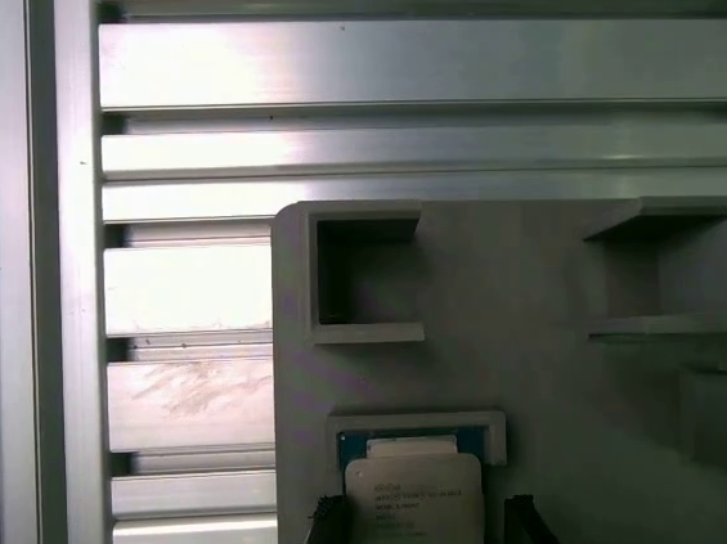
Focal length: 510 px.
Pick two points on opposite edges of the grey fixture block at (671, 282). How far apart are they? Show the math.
Actual size ~ 3.8 cm
Opposite edges: (667, 198), (674, 333)
Size in the image = sqrt((674 - 667)**2 + (333 - 198)**2) = 135 px
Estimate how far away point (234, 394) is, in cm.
17.8
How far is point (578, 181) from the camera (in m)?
0.186
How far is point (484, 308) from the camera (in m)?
0.176
